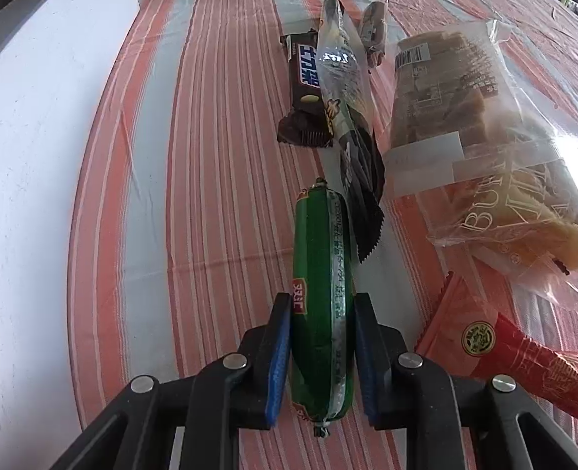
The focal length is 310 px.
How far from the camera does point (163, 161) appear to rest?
0.539 ft

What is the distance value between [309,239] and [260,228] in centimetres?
3.8

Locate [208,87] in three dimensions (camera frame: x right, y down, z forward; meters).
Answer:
(-0.056, -0.098, 0.187)

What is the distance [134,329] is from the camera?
0.420 feet

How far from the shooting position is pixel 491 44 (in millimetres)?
114

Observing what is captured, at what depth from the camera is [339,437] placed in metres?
0.11

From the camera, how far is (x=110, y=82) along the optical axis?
0.664 ft

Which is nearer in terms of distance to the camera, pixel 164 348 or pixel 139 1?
pixel 164 348

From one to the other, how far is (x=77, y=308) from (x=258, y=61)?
0.20 metres

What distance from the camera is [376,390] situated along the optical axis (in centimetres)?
6.8

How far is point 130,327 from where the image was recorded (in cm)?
12.8

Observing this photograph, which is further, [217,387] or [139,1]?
[139,1]

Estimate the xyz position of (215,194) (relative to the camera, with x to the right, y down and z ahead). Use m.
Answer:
(-0.038, -0.020, 0.154)

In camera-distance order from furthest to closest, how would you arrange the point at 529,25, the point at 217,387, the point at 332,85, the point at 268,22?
1. the point at 529,25
2. the point at 268,22
3. the point at 332,85
4. the point at 217,387

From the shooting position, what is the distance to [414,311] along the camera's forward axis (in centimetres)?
12.5

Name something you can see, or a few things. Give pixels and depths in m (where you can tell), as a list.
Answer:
- brown chocolate bar [304, 90]: 0.158 m
- striped tablecloth [197, 129]: 0.172 m
- white board [17, 179]
- green sausage stick [317, 240]: 0.112 m
- red packet [532, 360]: 0.086 m
- small brown snack [373, 24]: 0.184 m

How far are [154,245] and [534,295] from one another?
19.8cm

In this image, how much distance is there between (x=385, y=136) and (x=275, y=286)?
0.332 feet
